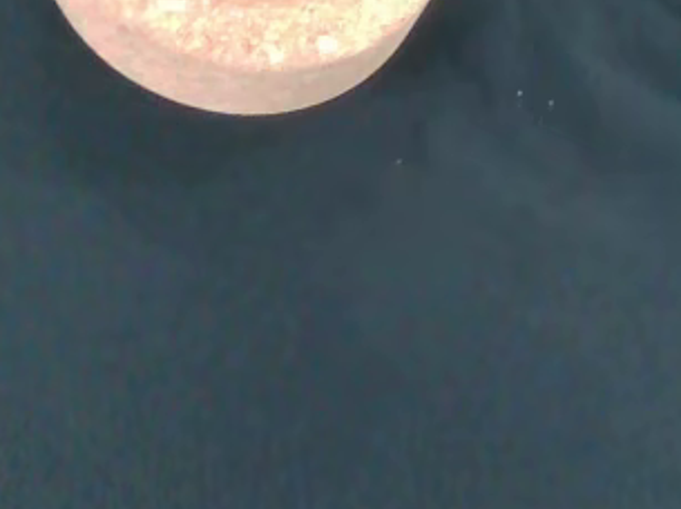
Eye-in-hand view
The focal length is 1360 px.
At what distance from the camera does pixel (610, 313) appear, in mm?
It's about 277 mm away.
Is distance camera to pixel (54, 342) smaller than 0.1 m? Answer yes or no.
no
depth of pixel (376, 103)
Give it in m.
Somewhere near 0.276 m.
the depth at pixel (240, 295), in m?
It's roughly 0.263 m from the lens.
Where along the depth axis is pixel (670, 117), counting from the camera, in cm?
28.9 cm from the camera.
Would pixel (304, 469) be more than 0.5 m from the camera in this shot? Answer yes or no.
no
